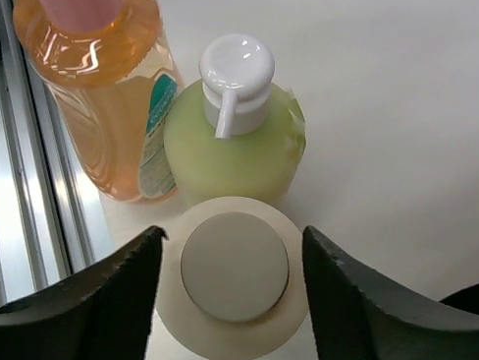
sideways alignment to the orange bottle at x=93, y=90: left: 5.9cm
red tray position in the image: no red tray visible
